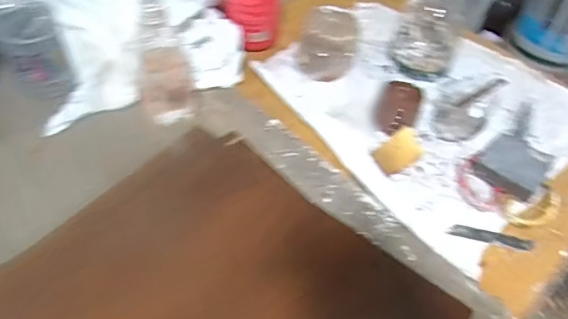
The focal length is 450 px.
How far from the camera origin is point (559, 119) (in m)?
0.652

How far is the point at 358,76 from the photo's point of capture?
68.3cm

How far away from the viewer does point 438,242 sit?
0.514 metres

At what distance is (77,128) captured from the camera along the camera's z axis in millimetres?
579

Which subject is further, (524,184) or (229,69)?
(229,69)

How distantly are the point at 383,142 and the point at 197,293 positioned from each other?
0.298 m

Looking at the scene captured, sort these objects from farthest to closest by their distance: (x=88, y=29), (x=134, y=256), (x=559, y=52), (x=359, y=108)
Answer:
(x=559, y=52)
(x=359, y=108)
(x=88, y=29)
(x=134, y=256)

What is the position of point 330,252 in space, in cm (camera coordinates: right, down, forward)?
(4.7, 9.4, 45.4)

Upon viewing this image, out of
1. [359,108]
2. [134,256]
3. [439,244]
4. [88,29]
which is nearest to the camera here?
[134,256]

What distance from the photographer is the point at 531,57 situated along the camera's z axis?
1.716 metres

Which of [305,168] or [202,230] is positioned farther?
[305,168]

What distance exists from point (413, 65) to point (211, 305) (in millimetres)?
473

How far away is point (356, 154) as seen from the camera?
23.33 inches

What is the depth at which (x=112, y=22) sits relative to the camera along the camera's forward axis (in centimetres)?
57.2

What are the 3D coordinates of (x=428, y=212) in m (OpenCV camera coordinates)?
(0.177, 0.065, 0.544)

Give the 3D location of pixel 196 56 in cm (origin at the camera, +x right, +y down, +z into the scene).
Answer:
(-12.5, -14.7, 64.6)

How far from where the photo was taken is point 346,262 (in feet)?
1.472

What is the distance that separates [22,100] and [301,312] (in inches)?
17.48

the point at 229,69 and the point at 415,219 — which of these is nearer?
the point at 415,219

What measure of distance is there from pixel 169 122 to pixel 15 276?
0.819 ft

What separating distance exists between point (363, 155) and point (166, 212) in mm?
265

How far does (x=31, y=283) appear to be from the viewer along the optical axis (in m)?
0.405

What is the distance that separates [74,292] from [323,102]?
397 mm
